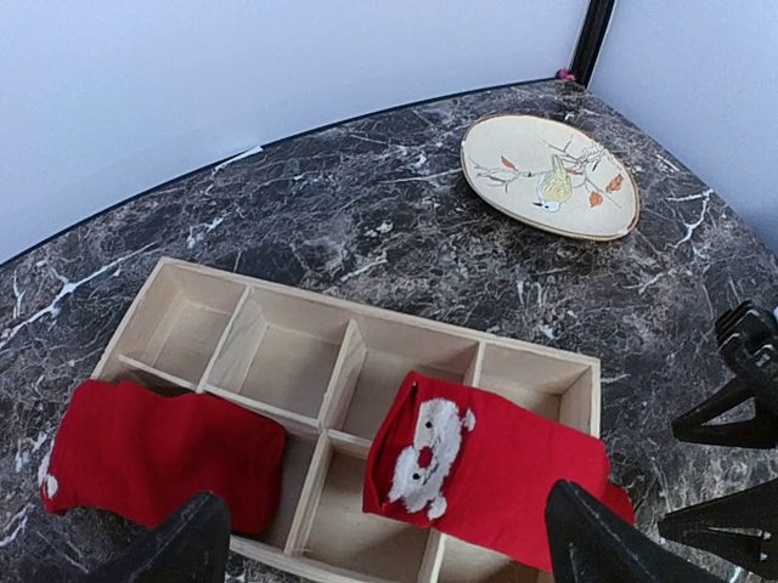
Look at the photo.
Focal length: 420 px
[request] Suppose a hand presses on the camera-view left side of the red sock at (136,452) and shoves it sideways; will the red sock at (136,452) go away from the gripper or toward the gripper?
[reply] toward the gripper
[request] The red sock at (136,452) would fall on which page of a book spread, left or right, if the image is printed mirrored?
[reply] right
